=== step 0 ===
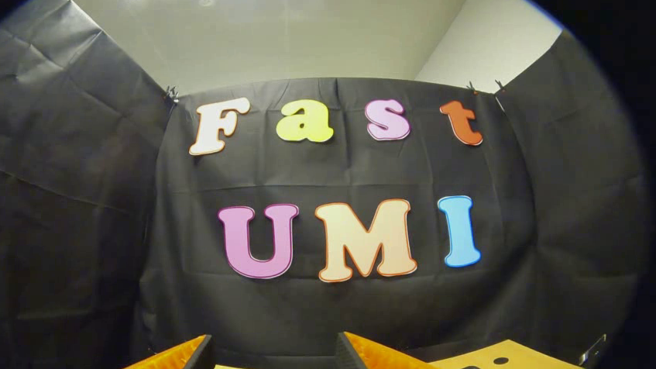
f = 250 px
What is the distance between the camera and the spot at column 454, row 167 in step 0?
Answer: 84.5 cm
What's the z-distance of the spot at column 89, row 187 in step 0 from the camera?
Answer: 48.5 cm
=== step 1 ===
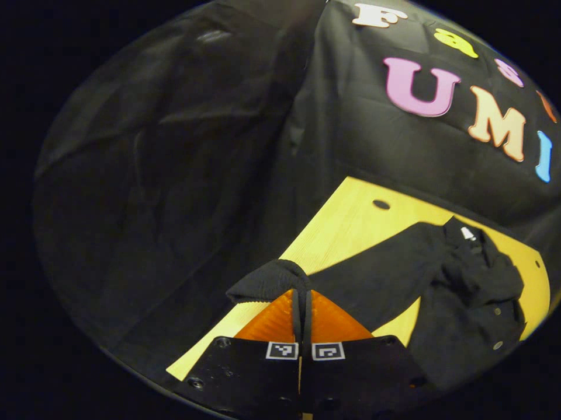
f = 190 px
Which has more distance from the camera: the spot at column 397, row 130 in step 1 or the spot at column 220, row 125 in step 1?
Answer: the spot at column 397, row 130 in step 1
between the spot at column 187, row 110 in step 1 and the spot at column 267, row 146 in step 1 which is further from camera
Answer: the spot at column 267, row 146 in step 1
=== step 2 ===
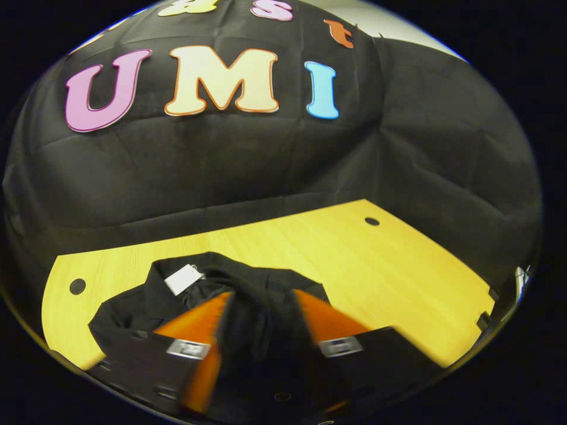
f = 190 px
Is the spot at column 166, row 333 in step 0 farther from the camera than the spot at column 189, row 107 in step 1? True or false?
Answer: true
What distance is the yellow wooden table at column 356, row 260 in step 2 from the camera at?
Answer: 37.8 cm
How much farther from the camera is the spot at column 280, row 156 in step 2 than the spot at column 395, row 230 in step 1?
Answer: 25.2 cm
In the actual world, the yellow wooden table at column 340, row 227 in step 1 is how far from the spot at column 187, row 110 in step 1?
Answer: 39.1 cm
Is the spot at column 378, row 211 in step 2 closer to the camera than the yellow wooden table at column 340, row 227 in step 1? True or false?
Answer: false
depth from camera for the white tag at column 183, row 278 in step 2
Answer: 27.2 cm
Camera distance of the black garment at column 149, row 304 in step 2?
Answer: 20.3 cm
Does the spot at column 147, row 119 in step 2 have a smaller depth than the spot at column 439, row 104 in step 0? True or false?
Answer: true
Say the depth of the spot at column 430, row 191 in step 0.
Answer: 82.0 cm
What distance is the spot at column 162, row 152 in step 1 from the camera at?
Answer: 25.6 cm
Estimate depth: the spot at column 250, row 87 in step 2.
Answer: 41.5 cm
